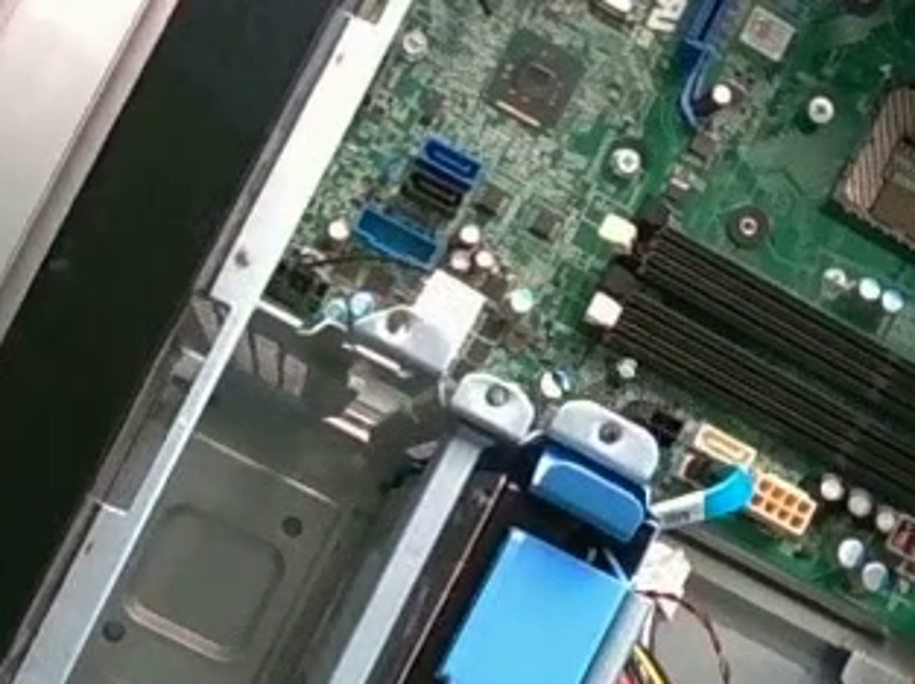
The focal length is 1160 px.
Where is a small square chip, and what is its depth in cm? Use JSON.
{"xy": [533, 86], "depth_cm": 31.5}
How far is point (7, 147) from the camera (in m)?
0.321
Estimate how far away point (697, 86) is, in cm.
30.7
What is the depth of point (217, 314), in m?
0.160
